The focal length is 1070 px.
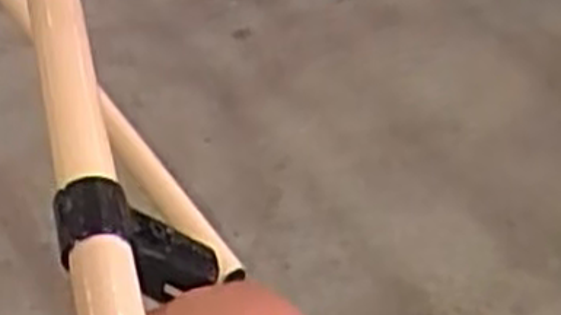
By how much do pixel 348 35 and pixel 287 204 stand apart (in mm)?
299

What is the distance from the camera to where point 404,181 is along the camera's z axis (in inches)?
47.80

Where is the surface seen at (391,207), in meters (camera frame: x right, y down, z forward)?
(0.123, 0.056, 1.188)

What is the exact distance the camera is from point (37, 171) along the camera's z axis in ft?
3.890

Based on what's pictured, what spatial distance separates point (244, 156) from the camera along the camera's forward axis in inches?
48.64

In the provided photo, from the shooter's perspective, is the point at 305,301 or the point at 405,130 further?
the point at 405,130

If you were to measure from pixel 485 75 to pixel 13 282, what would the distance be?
61.2 cm

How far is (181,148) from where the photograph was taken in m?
1.245

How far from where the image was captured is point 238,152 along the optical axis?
4.077ft

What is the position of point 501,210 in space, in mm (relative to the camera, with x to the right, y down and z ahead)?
(246, 59, 1184)

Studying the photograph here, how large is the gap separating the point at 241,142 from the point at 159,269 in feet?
2.509

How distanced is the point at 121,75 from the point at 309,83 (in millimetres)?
231

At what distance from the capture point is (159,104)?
4.272 feet

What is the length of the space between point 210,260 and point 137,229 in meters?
0.042

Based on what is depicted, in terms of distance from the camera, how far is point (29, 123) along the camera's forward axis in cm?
122.1

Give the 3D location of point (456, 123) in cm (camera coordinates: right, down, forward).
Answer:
(21.0, -4.1, 127.8)

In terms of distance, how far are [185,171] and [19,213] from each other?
18.9 cm

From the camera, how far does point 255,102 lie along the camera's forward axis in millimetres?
1315

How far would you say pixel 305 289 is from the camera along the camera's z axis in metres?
1.117
